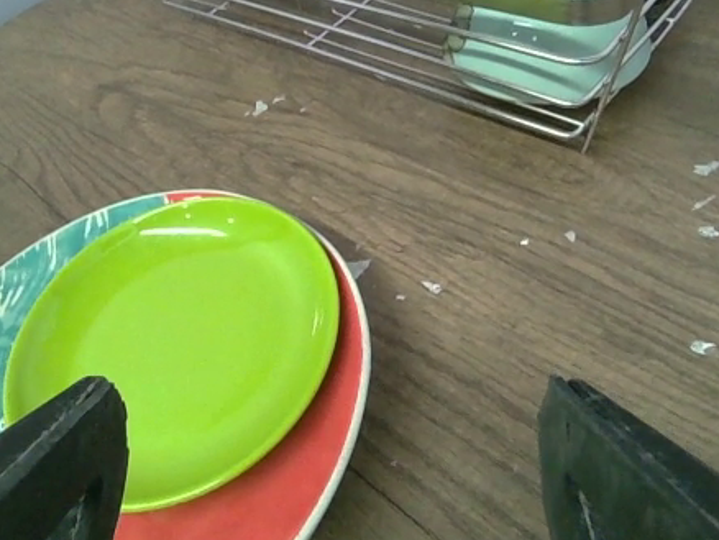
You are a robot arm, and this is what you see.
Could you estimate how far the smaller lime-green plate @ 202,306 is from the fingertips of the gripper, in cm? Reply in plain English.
That's about 21.6 centimeters.
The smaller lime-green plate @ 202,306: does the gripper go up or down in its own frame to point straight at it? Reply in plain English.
Move the gripper down.
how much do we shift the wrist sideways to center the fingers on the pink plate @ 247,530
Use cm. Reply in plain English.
About 2.9 centimeters left.
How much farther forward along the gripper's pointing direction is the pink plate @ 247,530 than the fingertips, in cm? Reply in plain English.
7.8 centimeters ahead.
